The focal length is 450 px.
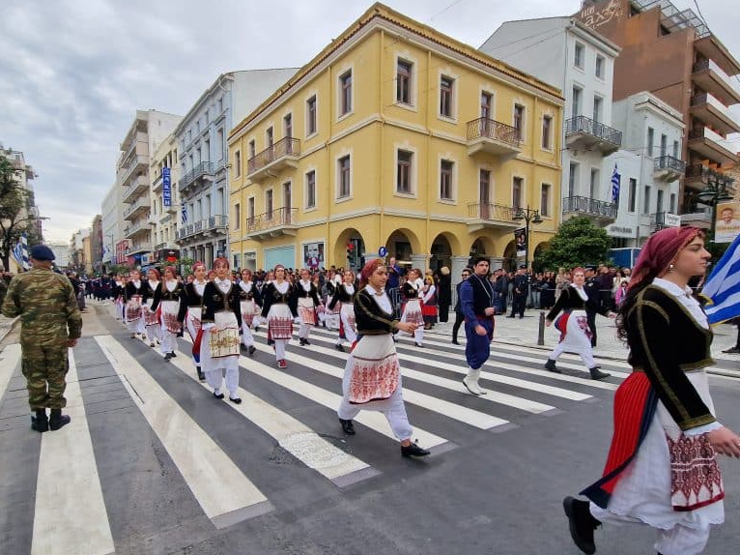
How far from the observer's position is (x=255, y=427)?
4.73m

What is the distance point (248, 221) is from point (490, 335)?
2356 centimetres

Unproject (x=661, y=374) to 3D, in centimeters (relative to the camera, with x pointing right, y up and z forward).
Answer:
(136, -47, 225)

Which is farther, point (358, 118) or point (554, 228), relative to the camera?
point (554, 228)

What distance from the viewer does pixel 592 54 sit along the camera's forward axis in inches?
1116

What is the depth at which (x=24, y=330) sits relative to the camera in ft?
15.2

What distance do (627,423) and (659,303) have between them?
0.65m

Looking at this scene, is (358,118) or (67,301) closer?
(67,301)

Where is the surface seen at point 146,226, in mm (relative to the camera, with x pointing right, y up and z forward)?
(-27028, 6065, 51912)

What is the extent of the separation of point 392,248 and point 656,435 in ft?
65.1

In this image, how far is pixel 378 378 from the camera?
4262 mm

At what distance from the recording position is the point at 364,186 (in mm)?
19711

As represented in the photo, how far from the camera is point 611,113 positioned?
31434 mm

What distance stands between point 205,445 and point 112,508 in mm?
1232

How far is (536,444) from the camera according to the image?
4482mm

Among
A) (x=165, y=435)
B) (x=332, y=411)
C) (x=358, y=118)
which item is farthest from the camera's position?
(x=358, y=118)

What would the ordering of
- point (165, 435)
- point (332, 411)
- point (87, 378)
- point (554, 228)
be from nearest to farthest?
1. point (165, 435)
2. point (332, 411)
3. point (87, 378)
4. point (554, 228)

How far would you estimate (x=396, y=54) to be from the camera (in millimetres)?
19713

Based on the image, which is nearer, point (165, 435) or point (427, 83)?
point (165, 435)

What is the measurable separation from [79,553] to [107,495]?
2.53 feet

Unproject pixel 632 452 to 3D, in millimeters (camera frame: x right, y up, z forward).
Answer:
(1314, -892, 2377)

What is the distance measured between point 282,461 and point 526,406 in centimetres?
334

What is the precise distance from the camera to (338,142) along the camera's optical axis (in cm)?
2121
